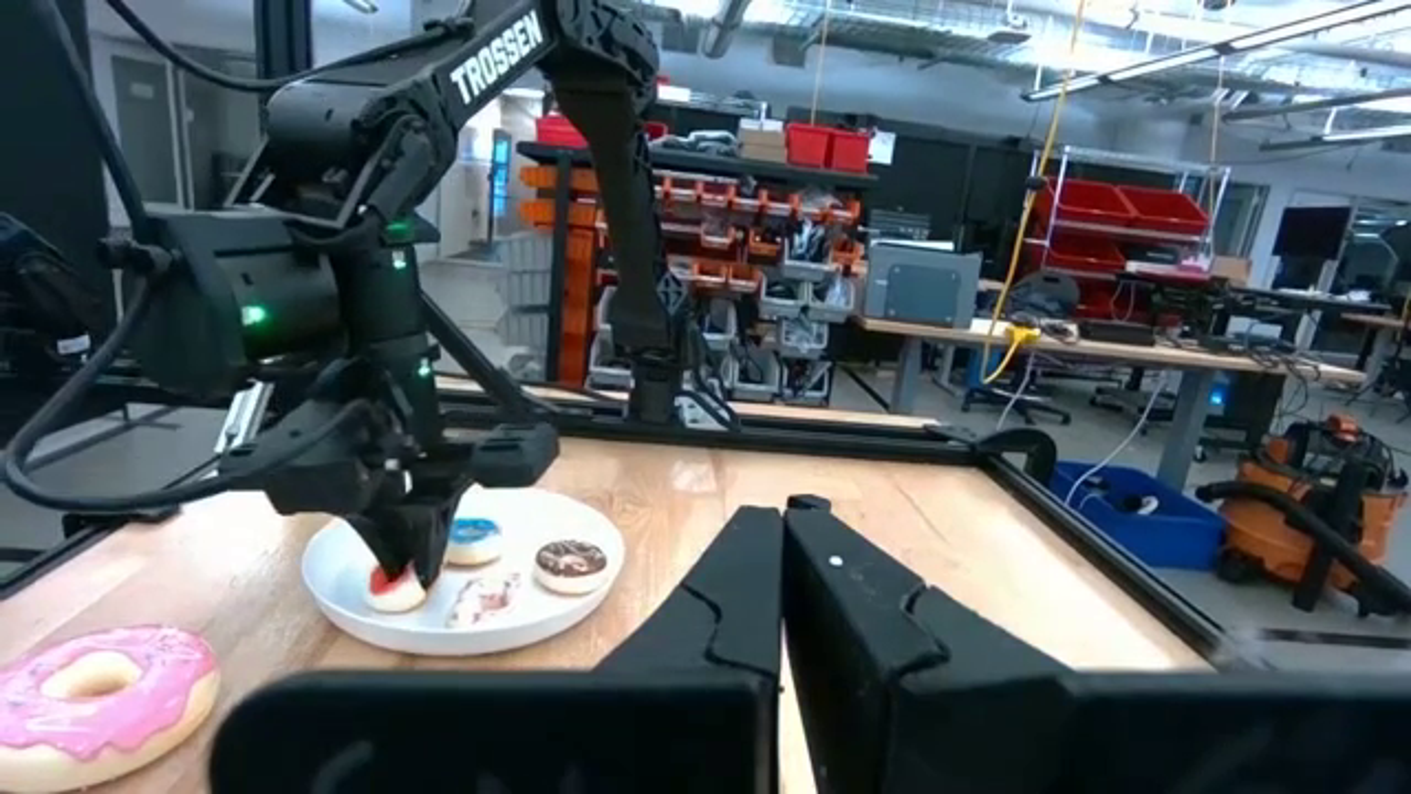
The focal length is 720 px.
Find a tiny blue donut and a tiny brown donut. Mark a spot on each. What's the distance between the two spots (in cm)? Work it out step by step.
Tiny blue donut: pixel (472, 550), depth ≈ 46.4 cm
Tiny brown donut: pixel (569, 561), depth ≈ 46.4 cm
Gap in the image plane ≈ 6.4 cm
Depth gap = 46.4 - 46.4 = 0.0 cm
Total distance = sqrt(gap in the image plane^2 + depth gap^2) = sqrt(6.4^2 + 0.0^2) = 6.4 cm
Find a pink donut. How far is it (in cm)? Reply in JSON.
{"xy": [111, 693], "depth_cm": 30.0}
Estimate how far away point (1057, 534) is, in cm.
64.3
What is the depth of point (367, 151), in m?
0.333
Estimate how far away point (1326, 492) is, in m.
2.325
